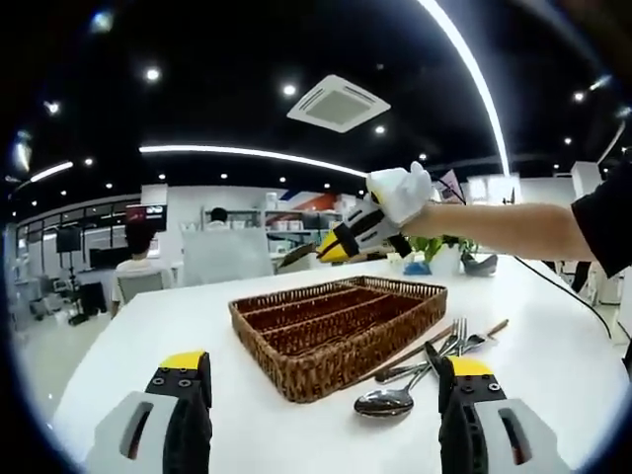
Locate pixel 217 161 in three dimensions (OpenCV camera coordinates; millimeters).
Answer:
(-2270, -1978, 3557)

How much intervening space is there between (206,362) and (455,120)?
11.751ft

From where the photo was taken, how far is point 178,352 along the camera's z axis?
8.99 inches

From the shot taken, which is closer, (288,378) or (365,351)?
(288,378)

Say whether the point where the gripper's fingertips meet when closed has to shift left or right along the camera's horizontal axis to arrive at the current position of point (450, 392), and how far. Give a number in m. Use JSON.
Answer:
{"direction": "right", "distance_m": 0.057}

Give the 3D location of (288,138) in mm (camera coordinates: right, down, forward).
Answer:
(-642, -1970, 3033)

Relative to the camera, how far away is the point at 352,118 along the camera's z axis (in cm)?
224.4

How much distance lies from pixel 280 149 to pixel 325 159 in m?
1.022

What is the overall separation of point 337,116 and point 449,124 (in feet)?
5.896

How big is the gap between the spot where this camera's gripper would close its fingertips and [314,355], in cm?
5.7

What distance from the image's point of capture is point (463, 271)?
29.61 inches

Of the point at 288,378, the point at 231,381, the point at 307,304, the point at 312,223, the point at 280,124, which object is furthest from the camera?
the point at 312,223

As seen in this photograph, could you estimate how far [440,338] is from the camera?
261mm

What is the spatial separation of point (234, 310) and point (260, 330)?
0.167 feet

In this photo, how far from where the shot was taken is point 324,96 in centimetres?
179.7

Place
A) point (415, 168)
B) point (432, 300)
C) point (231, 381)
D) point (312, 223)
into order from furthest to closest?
1. point (312, 223)
2. point (432, 300)
3. point (415, 168)
4. point (231, 381)

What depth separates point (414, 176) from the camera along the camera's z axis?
0.752 ft

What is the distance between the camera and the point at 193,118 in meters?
1.954

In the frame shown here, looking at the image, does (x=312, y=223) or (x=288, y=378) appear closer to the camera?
(x=288, y=378)

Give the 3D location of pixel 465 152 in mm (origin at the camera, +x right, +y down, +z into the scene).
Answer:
(2754, -2080, 3090)

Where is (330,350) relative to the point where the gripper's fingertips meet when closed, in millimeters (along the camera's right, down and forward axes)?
(5, 35, 54)

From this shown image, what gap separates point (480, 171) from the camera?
3.617m

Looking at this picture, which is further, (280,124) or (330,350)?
(280,124)

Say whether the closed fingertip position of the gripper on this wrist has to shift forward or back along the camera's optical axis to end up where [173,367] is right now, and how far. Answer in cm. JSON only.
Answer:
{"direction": "back", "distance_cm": 5.4}

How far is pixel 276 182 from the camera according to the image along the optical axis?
4.738 meters

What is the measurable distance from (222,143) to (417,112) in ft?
10.116

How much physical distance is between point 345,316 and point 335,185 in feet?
18.271
